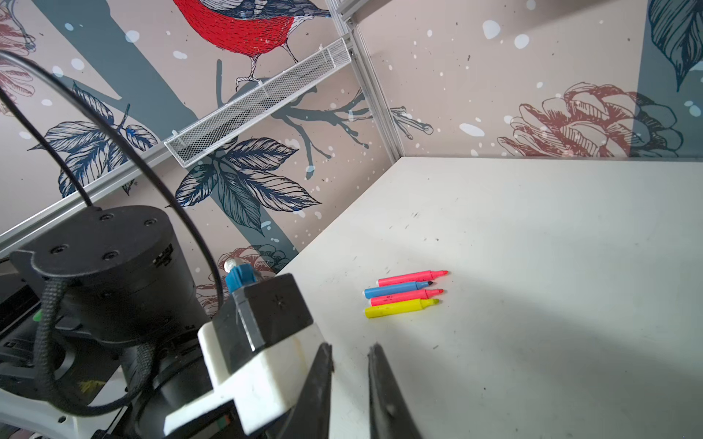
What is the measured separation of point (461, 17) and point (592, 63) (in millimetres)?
243

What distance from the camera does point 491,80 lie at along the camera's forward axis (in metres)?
0.525

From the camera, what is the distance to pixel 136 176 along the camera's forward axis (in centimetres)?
48.3

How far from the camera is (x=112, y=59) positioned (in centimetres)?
46.7

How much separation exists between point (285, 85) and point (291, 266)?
0.419m

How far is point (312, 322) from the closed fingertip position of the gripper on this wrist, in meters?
0.023

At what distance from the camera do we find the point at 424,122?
715 millimetres

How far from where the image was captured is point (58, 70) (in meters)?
0.434

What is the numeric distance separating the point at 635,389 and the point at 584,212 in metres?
0.231

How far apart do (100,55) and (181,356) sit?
590mm

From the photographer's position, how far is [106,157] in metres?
0.485

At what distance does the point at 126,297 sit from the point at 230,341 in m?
0.077

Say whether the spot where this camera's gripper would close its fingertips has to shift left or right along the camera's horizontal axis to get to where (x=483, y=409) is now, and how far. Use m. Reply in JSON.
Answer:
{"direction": "right", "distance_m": 0.141}

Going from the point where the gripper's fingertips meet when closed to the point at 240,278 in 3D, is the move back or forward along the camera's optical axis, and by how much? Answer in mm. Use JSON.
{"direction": "forward", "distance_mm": 24}

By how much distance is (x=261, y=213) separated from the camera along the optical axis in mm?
666

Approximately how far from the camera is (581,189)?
0.402m

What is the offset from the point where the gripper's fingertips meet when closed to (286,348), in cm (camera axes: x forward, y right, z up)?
(0.2, -2.4, 0.2)

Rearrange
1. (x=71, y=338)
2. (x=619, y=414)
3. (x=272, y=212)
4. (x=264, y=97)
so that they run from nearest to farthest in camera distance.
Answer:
(x=71, y=338), (x=619, y=414), (x=264, y=97), (x=272, y=212)

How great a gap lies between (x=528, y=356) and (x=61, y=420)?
506mm

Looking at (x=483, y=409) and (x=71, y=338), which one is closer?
(x=71, y=338)

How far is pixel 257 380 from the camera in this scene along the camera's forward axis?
8.9cm

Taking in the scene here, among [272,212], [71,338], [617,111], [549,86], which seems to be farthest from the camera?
[272,212]

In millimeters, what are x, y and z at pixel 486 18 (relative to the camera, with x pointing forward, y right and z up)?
(469, 258, 352)

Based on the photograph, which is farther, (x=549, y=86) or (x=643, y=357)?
(x=549, y=86)

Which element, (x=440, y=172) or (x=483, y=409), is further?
(x=440, y=172)

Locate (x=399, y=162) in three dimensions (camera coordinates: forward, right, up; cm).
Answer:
(79.2, 15.6, 16.0)

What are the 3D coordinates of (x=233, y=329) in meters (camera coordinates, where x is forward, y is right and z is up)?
(0.099, -0.047, -0.043)
